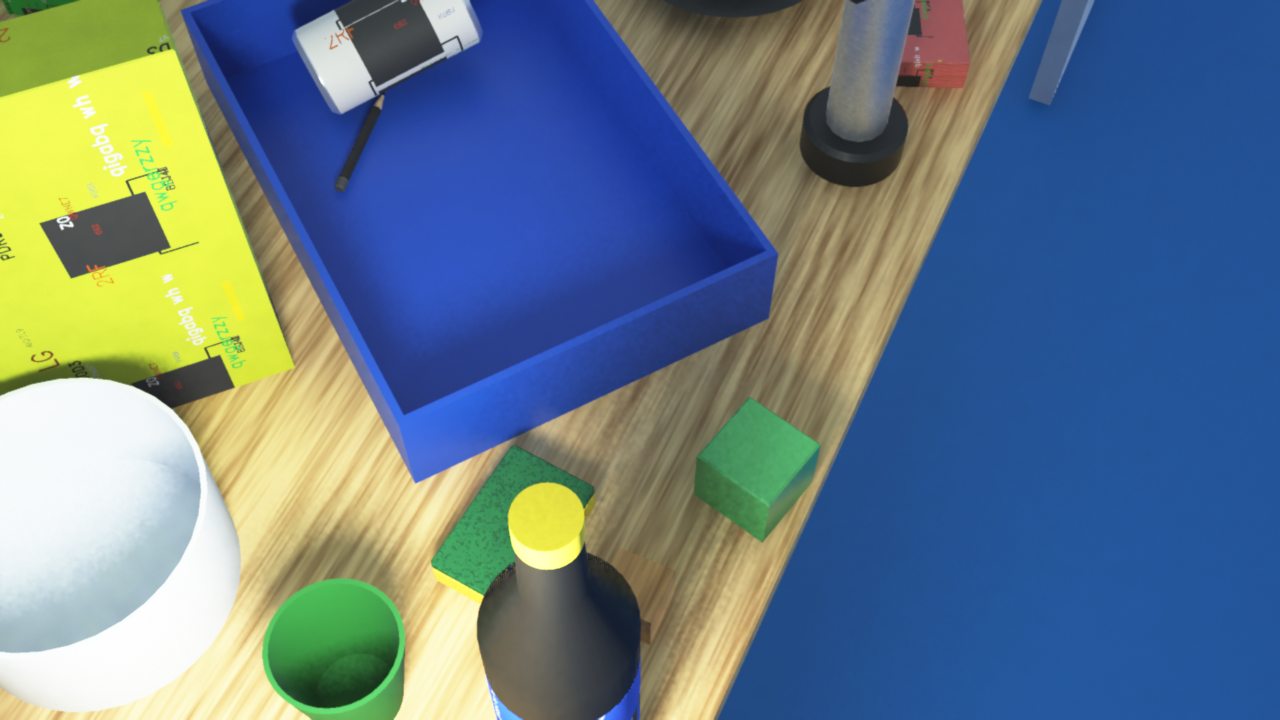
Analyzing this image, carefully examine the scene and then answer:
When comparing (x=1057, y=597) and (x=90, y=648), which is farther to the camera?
(x=1057, y=597)

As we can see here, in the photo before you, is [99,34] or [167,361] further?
[167,361]

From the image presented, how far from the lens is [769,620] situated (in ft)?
5.712

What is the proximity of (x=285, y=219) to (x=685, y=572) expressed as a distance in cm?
35.2

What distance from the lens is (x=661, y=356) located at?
951mm

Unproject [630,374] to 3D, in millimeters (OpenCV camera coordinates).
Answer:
(-6, 9, 949)

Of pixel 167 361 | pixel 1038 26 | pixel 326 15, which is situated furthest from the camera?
pixel 1038 26

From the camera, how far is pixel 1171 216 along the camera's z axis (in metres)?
2.058

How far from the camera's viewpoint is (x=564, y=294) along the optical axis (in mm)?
991

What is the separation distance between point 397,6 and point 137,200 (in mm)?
303

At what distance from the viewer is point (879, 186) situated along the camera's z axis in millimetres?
1044

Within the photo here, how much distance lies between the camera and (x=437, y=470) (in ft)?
3.018

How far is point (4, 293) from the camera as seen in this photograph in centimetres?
79.9

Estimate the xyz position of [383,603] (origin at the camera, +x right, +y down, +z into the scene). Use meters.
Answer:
(-0.139, 0.132, 0.794)

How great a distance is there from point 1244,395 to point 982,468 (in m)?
0.371

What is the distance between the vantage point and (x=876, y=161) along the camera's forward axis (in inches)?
40.08

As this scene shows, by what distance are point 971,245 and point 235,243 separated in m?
1.380
